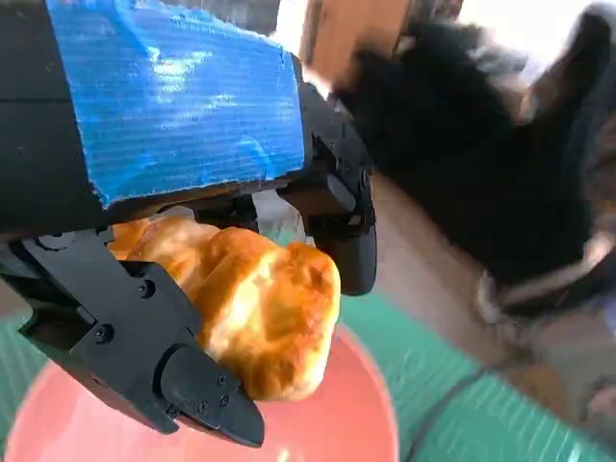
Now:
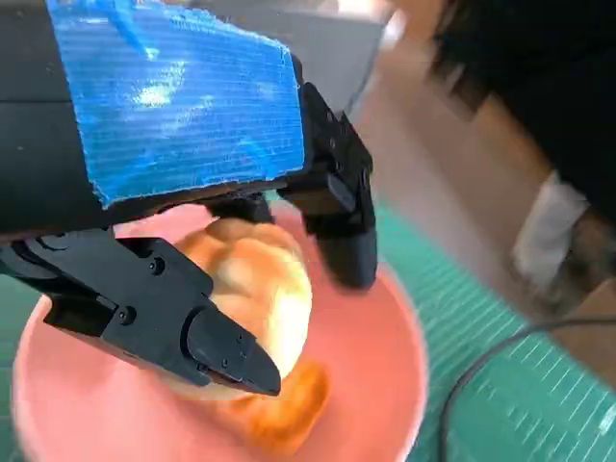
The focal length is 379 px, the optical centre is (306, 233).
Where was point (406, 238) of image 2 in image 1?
[368, 305]
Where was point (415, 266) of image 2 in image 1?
[378, 331]
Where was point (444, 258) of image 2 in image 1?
[404, 321]
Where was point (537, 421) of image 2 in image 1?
out of view
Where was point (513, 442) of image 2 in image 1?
out of view
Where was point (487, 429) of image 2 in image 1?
out of view
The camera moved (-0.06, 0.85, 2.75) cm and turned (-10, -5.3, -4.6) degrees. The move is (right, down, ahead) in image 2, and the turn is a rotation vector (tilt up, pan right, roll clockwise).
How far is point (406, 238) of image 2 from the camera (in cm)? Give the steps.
In image 1: (368, 305)
Lens distortion: small
Without the rotation = (368, 305) rotated by (10, 5.3, 4.6) degrees = (400, 245)
Disparity in y = 245 - 238 = 7 px, too small to triangulate
Depth by eye ≈ 41.6 cm
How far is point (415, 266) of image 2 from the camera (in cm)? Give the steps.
In image 1: (378, 331)
Lens distortion: small
Without the rotation = (378, 331) rotated by (10, 5.3, 4.6) degrees = (407, 271)
Disparity in x = 407 - 415 = -8 px, too small to triangulate
Depth by eye ≈ 38.4 cm
